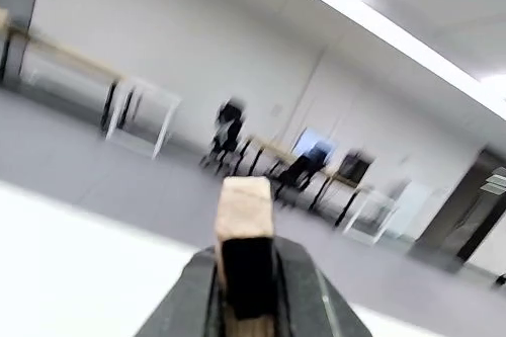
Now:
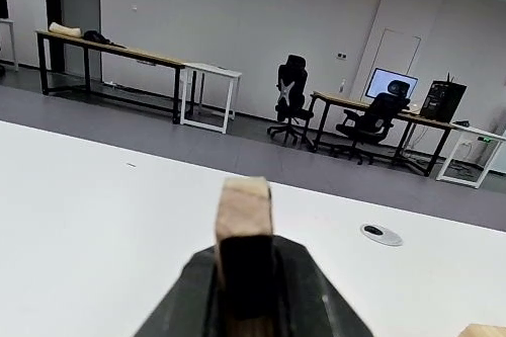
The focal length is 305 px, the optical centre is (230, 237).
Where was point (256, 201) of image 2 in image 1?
moved
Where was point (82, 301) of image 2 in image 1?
out of view
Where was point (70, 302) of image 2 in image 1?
out of view
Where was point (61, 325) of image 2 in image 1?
out of view
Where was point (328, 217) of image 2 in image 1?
hidden
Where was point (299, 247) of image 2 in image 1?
on the gripper
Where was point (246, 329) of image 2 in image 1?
on the gripper
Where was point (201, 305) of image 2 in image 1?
on the gripper
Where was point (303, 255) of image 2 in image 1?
on the gripper
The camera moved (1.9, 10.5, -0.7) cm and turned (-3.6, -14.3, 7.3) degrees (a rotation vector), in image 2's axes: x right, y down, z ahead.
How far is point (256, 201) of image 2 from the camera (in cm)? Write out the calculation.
Match in image 1: it moved, so can't triangulate
Depth by eye ≈ 7.5 cm
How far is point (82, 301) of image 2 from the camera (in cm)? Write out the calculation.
Match in image 1: out of view, so can't triangulate
Depth by eye ≈ 23.4 cm
